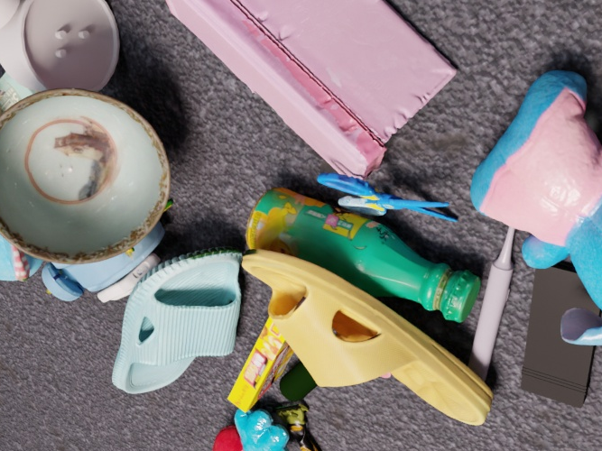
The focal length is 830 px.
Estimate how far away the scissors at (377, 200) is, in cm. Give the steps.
Opposite edges: (327, 187), (456, 218)
True span across the view: about 11.2 cm
Span in the image = sqrt((456 - 327)^2 + (218 - 187)^2) = 133 px
Distance = focal length * true span / span in the image = 830 * 11.2 / 133 = 69.9 cm
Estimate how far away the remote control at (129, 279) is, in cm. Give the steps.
Opposite edges: (100, 301), (160, 258)
True span across the view: about 7.9 cm
Span in the image = sqrt((160 - 100)^2 + (301 - 258)^2) = 74 px
Distance = focal length * true span / span in the image = 830 * 7.9 / 74 = 88.6 cm
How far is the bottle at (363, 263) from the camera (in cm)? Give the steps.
Opposite edges: (251, 211), (476, 298)
True span across the view: about 21.4 cm
Span in the image = sqrt((476 - 251)^2 + (298 - 211)^2) = 241 px
Distance = focal length * true span / span in the image = 830 * 21.4 / 241 = 73.7 cm
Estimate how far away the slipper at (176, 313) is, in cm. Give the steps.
Opposite edges: (174, 257), (174, 381)
True span across the view: about 13.2 cm
Span in the image = 381 - 257 = 124 px
Distance = focal length * true span / span in the image = 830 * 13.2 / 124 = 88.4 cm
